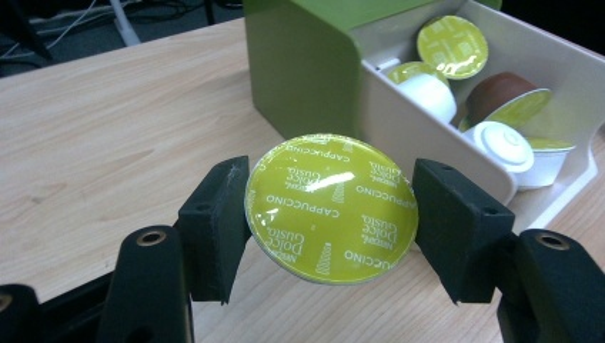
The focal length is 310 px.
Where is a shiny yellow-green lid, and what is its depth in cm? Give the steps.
Pixel: (453, 43)
Edges: (424, 26), (483, 66)
Size in pixels = sqrt((483 - 424)^2 + (66 - 26)^2) = 71 px
Actual size ≈ 5.3 cm
Distance = focal length * actual size / size in pixels = 310 * 5.3 / 71 = 23.1 cm
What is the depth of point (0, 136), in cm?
28.6
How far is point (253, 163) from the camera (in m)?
0.273
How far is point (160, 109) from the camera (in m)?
0.318
